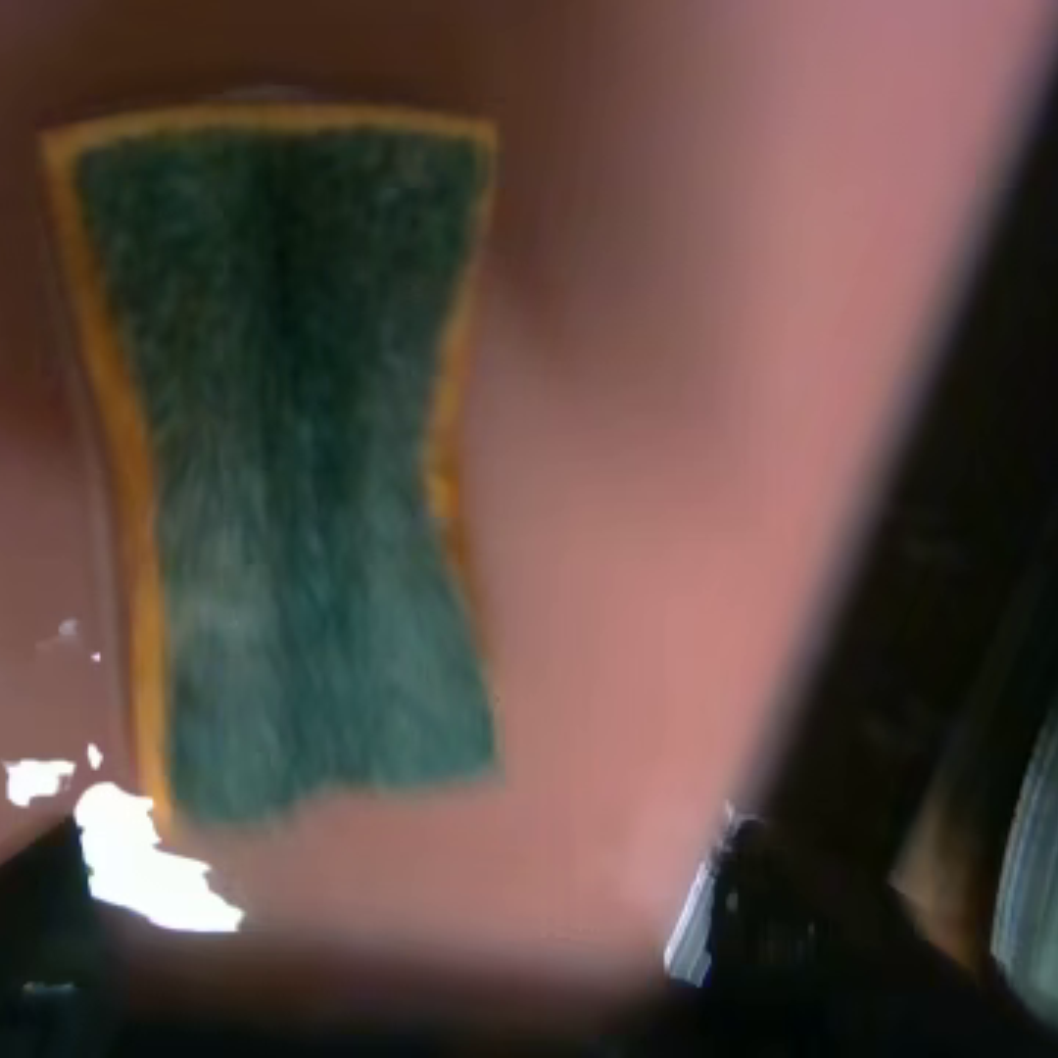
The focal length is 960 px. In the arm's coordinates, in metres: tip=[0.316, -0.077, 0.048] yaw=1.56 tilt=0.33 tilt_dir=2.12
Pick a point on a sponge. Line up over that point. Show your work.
Sponge: at (271, 221)
Spot straight below the gripper: (352, 740)
Error right in the image ~ -0.008 m
Error up in the image ~ 0.062 m
Image right, in the arm's axes = (cos(yaw), sin(yaw)) = (cos(1.56), sin(1.56)) = (0.011, 1.000)
Image up, in the arm's axes = (-sin(yaw), cos(yaw)) = (-1.000, 0.011)
Move = error right * image right + error up * image up = -0.008 * (0.011, 1.000) + 0.062 * (-1.000, 0.011) = (-0.062, -0.007) m
New position = tip + move = (0.316, -0.077) + (-0.062, -0.007) = (0.254, -0.084) m
Distance to move = sqrt((-0.062)**2 + (-0.007)**2) = 0.062 m
Lined up before the move (within 0.02 m)? 0.062 >= 0.02, so no
